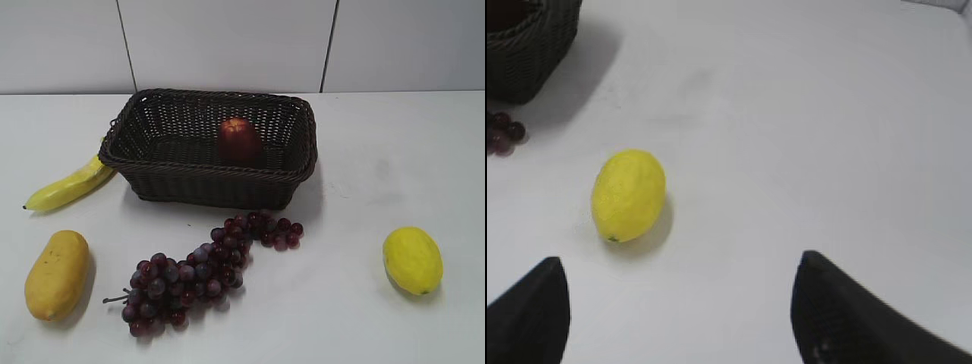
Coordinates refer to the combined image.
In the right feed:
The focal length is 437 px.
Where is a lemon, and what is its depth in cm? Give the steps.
Location: (630, 196)
Edge pixels: (628, 149), (628, 241)
Span in pixels = 241 - 149 = 92 px
True span: about 7.3 cm
Distance = focal length * true span / span in pixels = 437 * 7.3 / 92 = 34.7 cm
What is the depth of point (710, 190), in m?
0.404
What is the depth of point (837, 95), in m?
0.482
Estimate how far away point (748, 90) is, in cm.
48.0
